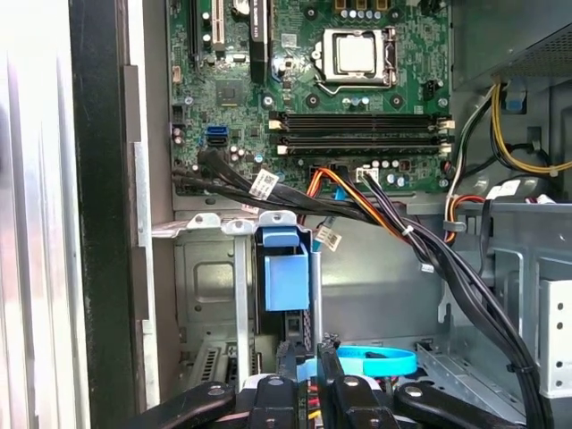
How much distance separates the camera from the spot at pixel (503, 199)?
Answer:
Its depth is about 25 centimetres.
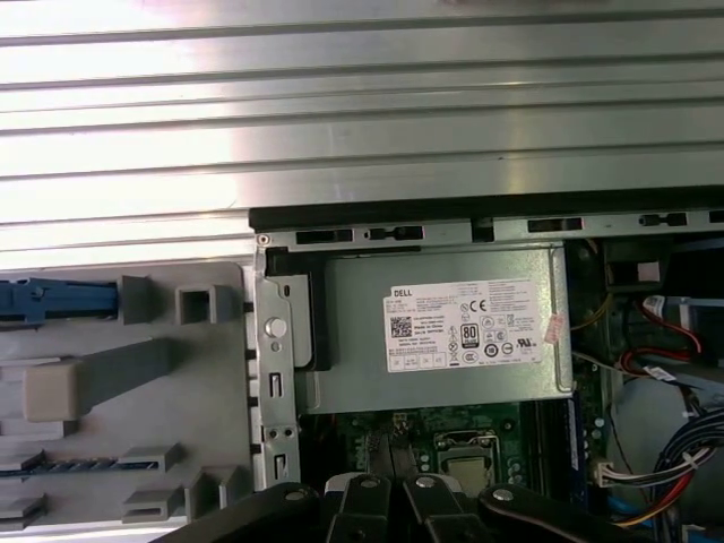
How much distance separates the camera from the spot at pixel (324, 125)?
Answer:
Its depth is about 38 centimetres.
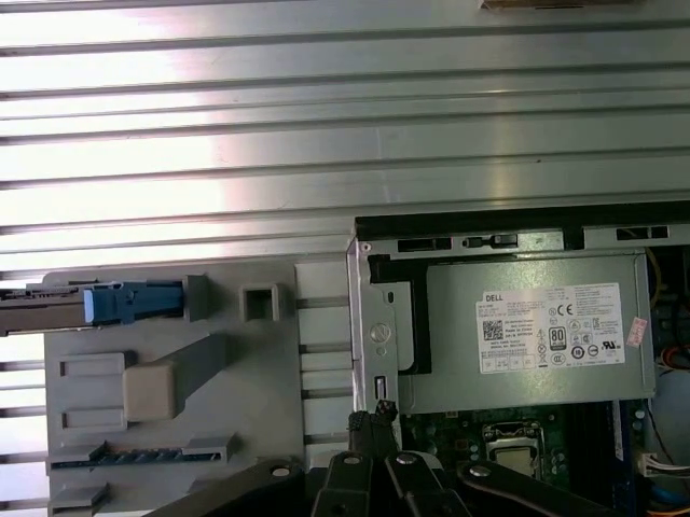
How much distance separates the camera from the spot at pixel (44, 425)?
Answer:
Its depth is about 37 centimetres.
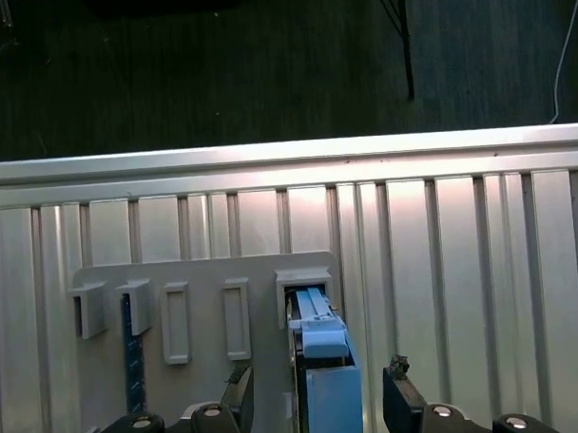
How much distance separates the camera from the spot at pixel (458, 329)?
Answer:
Its depth is about 29 centimetres.
